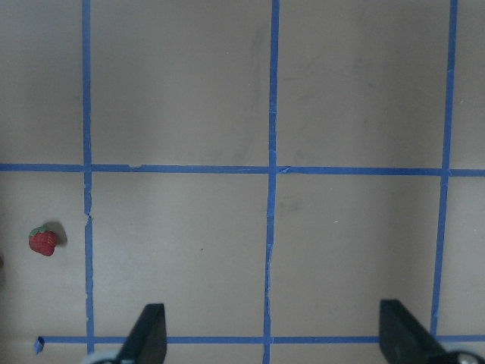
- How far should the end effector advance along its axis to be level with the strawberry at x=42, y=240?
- 27.1 cm
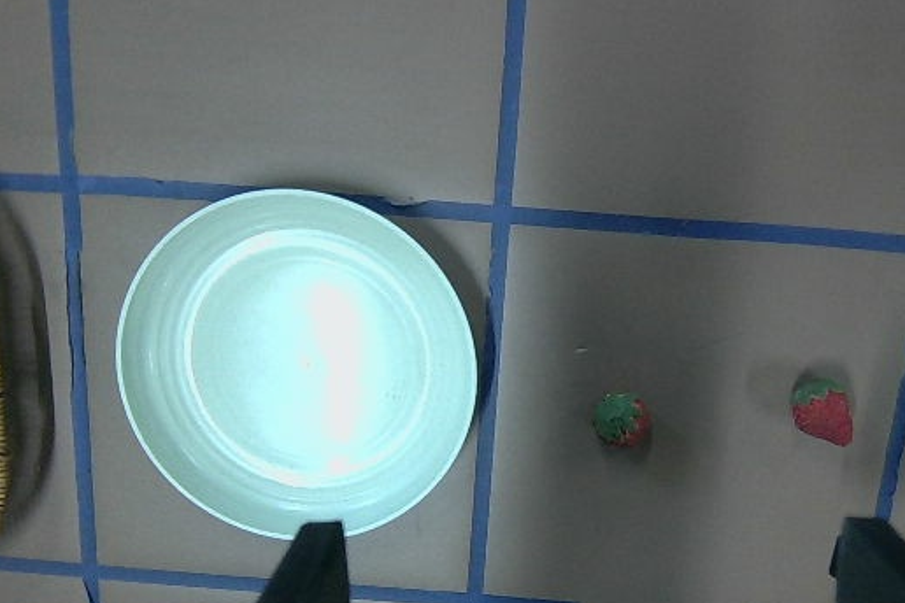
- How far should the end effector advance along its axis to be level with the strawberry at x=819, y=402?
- 28.1 cm
